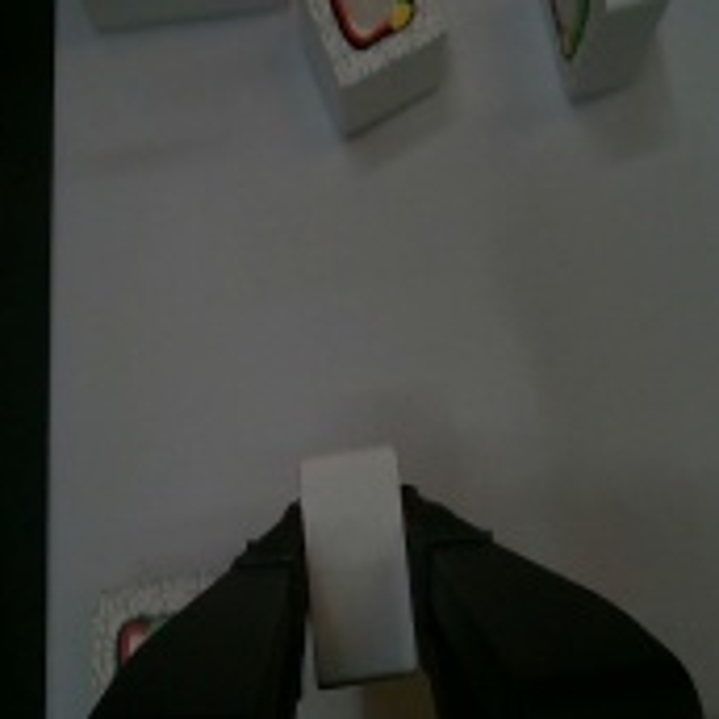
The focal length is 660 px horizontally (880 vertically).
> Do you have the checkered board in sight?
no
> How far is the white board at (662, 395) from me, looking through this camera (meters)? Tell me briefly. Answer 'can't see it' if you can't see it.
The depth is 0.189m.
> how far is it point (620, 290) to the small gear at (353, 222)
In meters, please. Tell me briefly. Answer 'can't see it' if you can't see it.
can't see it
